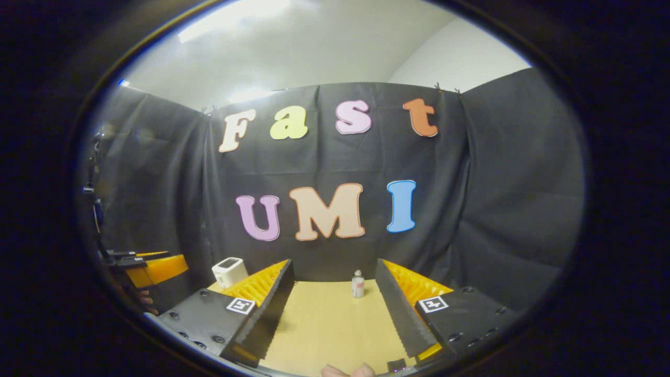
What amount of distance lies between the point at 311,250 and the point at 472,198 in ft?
3.244

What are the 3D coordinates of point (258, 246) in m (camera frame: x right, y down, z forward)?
(-0.465, 0.364, 0.884)

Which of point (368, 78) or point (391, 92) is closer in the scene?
point (391, 92)

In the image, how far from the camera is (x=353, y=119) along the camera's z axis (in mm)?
847

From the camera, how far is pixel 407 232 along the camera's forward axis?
84.2cm

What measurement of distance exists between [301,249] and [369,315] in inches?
21.33

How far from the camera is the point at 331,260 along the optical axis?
0.871 m

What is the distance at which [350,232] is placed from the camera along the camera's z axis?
2.788ft

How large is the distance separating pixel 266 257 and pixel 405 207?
0.871 metres

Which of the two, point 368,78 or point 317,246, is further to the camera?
point 368,78

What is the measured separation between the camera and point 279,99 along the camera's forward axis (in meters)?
0.883

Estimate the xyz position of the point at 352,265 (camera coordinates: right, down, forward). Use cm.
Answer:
(9.4, 46.4, 86.8)

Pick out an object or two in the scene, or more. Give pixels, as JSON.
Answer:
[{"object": "booth wall", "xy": [497, 199]}, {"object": "wooden table", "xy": [330, 324]}]

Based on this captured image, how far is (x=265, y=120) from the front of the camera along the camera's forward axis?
0.880 meters

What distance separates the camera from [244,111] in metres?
0.887

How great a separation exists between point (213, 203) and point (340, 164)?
858 millimetres

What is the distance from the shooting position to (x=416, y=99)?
2.600 feet
